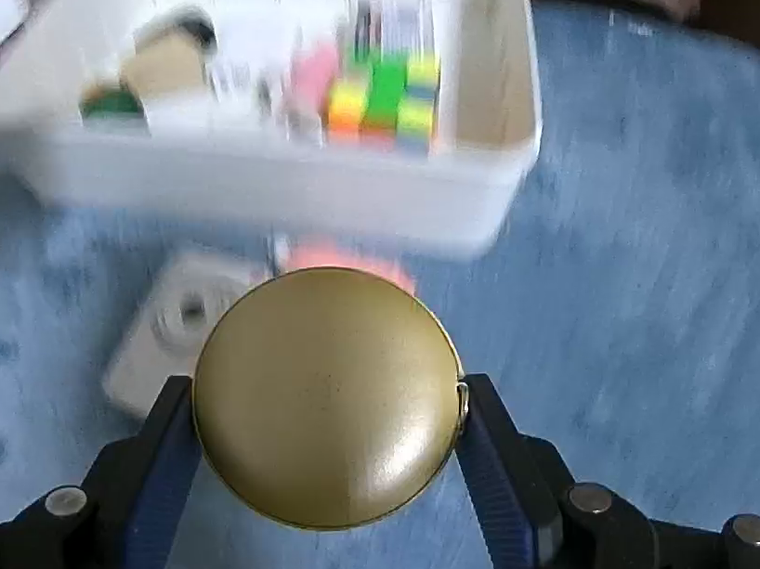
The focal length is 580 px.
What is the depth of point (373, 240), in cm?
30.5
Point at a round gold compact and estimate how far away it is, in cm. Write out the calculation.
Location: (323, 386)
Edges: (192, 398), (461, 398)
Apparent span = 461 − 192 = 269 px
Physical span ≈ 5.3 cm
Distance = focal length × physical span ÷ apparent span = 580 × 5.3 ÷ 269 = 11.4 cm
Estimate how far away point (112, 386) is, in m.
0.256
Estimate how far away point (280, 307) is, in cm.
11.3
